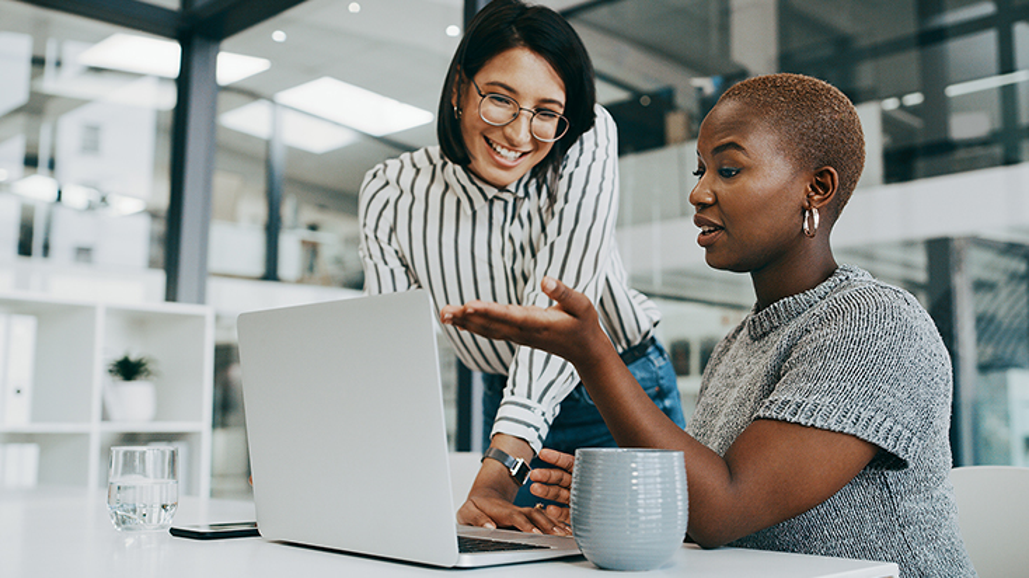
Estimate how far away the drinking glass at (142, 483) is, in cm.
106.9
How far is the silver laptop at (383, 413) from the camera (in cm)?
80.5
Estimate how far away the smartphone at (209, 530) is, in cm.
100.0
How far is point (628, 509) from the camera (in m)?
0.735
